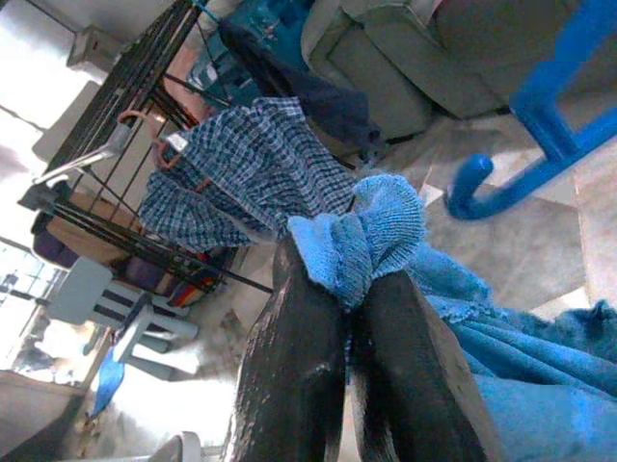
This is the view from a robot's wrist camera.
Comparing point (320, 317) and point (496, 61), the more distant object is point (496, 61).
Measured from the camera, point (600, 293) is seventy-four centimetres away.
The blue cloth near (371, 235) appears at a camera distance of seven centimetres.
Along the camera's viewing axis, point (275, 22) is one hundred thirteen centimetres out.
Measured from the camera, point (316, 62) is one hundred thirteen centimetres away.
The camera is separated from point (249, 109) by seventy centimetres.
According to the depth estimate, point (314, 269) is seven centimetres from the camera.
